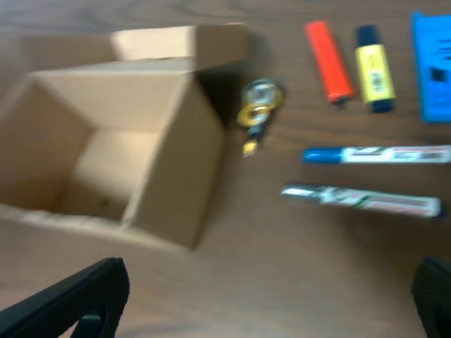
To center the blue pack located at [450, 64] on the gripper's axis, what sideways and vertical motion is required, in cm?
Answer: Aligning the claw with the blue pack located at [450, 64] in the end effector's frame takes 17.4 cm to the right and 4.1 cm up.
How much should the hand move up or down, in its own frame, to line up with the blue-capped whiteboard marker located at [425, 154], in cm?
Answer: The up/down offset of the blue-capped whiteboard marker located at [425, 154] from the tool axis, in the gripper frame, is 3.0 cm down.
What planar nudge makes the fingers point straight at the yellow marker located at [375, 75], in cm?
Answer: The offset is 11.1 cm to the right and 2.7 cm up.
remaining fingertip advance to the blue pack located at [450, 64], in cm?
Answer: 23.4 cm along the approach axis.
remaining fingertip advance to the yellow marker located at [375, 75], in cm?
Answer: It's 25.6 cm.
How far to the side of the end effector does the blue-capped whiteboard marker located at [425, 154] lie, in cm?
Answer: 13.9 cm to the right.
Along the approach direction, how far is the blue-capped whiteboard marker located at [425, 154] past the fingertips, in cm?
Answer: Close to 17.9 cm.
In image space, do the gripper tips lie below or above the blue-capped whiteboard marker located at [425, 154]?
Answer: The gripper tips appear below the blue-capped whiteboard marker located at [425, 154] in the photo.
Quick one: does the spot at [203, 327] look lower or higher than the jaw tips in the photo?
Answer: In the photo, the spot at [203, 327] appears lower than the jaw tips.
